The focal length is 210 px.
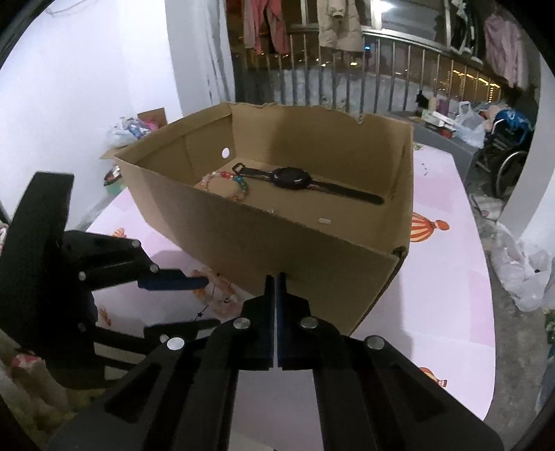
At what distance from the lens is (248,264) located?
0.15 m

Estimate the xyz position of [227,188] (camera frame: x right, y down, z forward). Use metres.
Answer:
(-0.073, -0.062, 0.309)

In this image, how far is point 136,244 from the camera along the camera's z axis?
0.505 feet

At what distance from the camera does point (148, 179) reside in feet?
0.51

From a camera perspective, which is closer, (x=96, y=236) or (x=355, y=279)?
(x=355, y=279)

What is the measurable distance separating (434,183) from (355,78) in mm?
2009

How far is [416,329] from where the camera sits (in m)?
0.14

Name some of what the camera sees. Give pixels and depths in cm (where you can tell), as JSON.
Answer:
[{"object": "cardboard box", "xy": [278, 236], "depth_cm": 10.7}, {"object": "black wristwatch", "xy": [295, 178], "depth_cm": 28.8}, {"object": "multicoloured bead bracelet", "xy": [229, 185]}]

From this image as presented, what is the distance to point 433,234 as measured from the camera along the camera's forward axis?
0.22 metres

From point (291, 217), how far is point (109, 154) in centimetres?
141.1

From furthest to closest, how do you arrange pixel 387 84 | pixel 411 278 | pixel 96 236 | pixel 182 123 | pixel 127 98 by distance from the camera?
pixel 387 84, pixel 127 98, pixel 182 123, pixel 411 278, pixel 96 236

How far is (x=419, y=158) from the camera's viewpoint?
36.0 cm

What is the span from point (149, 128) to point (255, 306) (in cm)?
145.4

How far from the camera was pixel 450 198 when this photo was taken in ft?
0.86

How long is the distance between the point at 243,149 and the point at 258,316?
33.5cm

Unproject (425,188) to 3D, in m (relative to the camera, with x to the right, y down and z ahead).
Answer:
(0.247, -0.069, 0.284)

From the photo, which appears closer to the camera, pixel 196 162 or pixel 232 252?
pixel 232 252

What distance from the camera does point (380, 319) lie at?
0.518 ft
